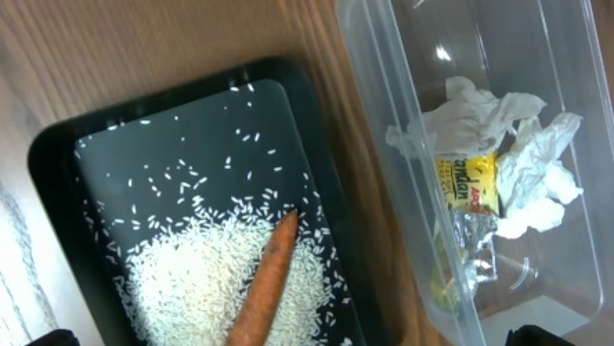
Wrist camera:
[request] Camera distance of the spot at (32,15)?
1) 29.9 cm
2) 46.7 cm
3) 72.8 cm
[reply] 1
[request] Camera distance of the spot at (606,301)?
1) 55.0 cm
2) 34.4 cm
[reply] 2
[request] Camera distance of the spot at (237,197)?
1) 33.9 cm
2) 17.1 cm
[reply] 1
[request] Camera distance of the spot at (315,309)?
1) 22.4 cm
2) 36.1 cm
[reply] 2
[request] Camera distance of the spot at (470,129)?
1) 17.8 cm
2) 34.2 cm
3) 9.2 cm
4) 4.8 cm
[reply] 2
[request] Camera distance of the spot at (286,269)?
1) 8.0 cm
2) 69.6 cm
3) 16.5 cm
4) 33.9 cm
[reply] 4
